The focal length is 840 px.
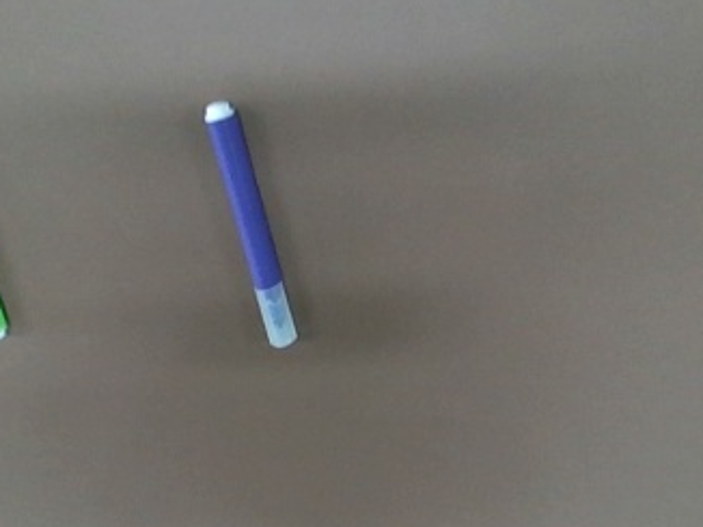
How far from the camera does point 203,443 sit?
48.4 cm

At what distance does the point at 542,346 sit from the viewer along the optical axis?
46.7cm

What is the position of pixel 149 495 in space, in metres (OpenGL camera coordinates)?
(-0.124, -0.143, -0.496)

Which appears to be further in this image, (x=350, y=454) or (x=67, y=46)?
(x=350, y=454)

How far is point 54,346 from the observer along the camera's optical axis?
45.8 centimetres

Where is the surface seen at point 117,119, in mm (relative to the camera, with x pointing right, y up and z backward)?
(-116, 70, -415)

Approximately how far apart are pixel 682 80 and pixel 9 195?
13.26 inches

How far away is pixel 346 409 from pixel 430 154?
152 mm

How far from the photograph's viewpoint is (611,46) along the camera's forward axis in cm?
41.1

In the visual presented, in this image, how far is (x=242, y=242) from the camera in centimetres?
43.8

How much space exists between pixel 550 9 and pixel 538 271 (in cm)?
12.9

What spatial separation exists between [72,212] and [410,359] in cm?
19.9

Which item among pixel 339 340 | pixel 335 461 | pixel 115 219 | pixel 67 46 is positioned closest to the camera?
pixel 67 46

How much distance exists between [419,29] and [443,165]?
0.066 meters

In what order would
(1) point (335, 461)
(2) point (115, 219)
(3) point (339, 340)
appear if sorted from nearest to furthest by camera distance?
(2) point (115, 219) → (3) point (339, 340) → (1) point (335, 461)

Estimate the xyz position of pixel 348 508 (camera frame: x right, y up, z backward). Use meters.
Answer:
(-0.002, -0.151, -0.503)

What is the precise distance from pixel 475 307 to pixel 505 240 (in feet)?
0.131

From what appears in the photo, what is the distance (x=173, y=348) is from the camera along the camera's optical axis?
0.461 meters

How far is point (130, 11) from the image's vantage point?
0.397 metres

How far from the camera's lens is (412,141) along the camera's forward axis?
1.390ft

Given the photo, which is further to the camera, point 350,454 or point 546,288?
point 350,454

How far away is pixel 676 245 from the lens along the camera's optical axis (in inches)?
17.62

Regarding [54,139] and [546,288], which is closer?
[54,139]
